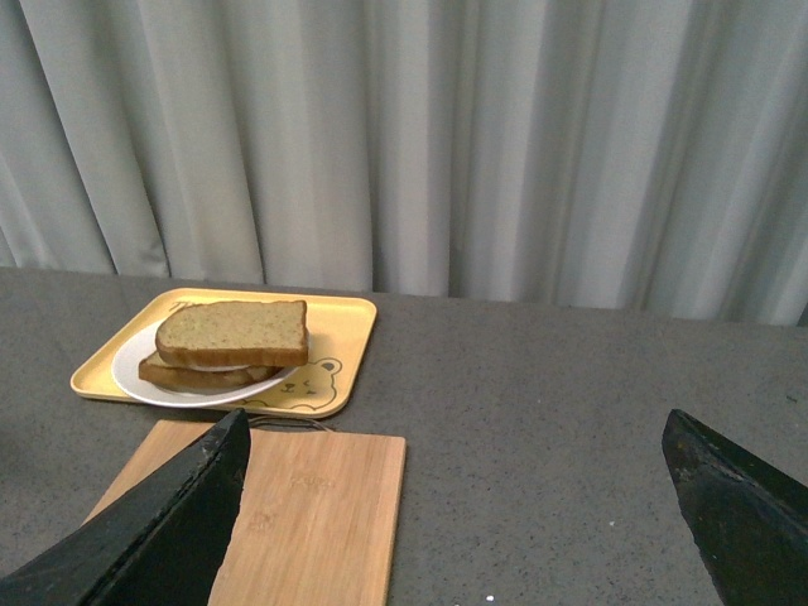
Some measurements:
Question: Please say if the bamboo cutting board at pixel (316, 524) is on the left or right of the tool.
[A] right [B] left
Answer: B

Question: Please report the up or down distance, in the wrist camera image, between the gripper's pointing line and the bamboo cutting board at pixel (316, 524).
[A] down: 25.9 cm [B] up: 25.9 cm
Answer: A

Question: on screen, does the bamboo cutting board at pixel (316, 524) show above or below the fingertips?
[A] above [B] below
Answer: B

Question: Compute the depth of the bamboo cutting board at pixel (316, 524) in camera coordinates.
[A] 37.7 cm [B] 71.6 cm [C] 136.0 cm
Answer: A

